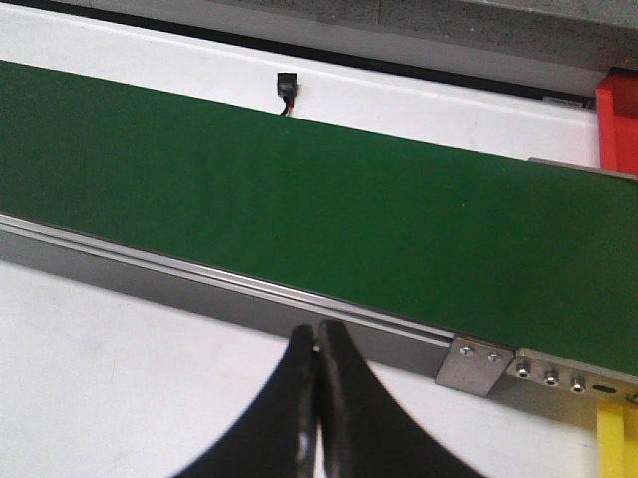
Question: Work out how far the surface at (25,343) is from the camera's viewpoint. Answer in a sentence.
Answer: It's roughly 35.3 centimetres from the lens.

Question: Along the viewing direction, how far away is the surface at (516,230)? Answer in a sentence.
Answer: Its depth is about 31.9 centimetres.

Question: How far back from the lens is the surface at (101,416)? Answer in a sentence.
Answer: It's about 32.0 centimetres away.

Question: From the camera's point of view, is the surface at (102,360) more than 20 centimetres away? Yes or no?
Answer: Yes

